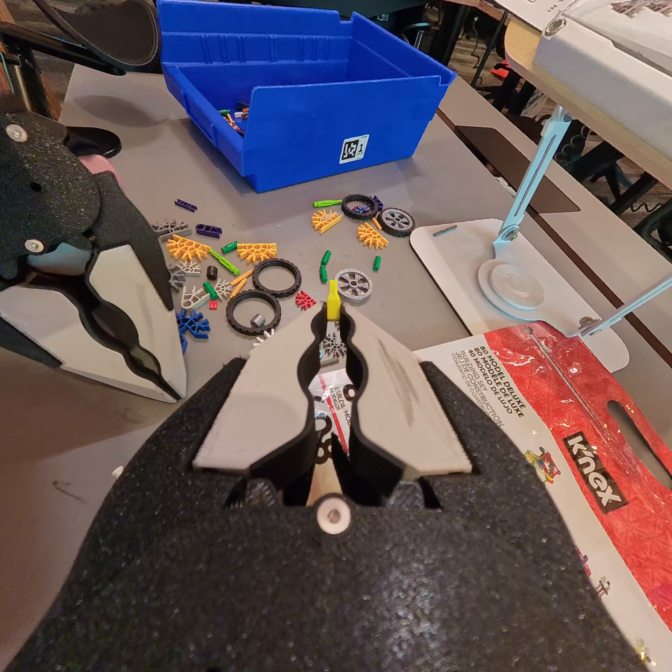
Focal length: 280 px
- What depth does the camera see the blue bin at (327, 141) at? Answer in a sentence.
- The distance from the camera to the blue bin at (327, 141) is 322 mm.
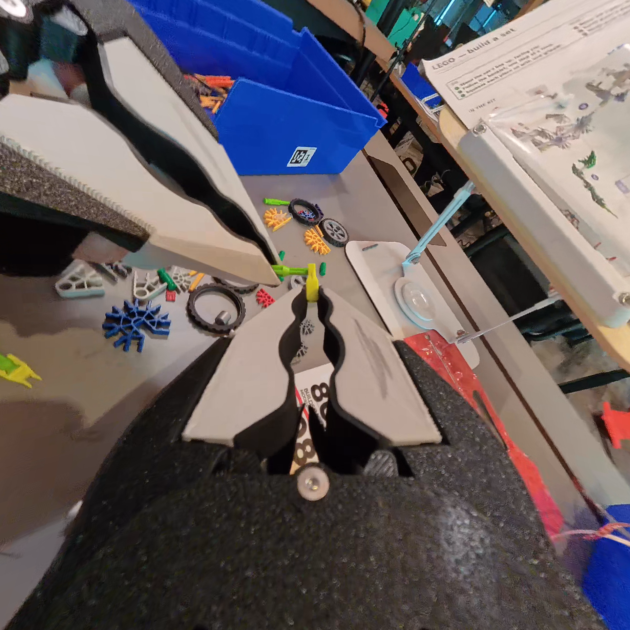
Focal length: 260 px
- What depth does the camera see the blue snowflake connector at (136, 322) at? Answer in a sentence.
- The distance from the camera to the blue snowflake connector at (136, 322) is 180 mm.
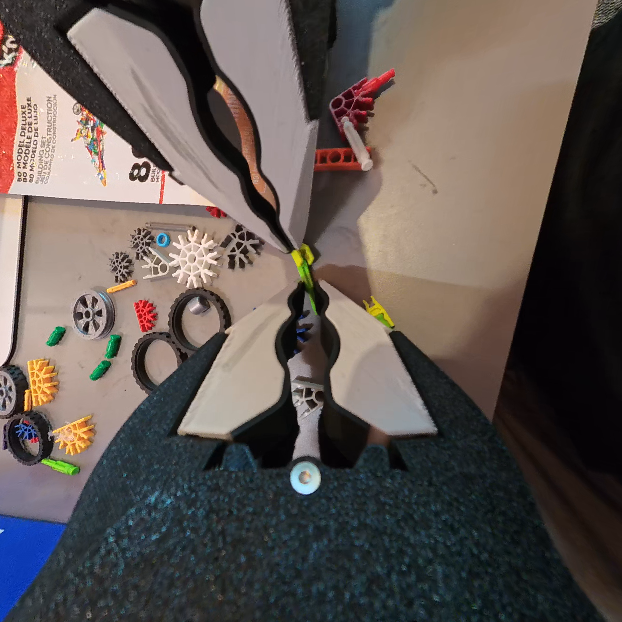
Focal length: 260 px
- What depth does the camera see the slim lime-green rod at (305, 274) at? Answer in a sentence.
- The distance from the camera to the slim lime-green rod at (305, 274) is 148 mm.
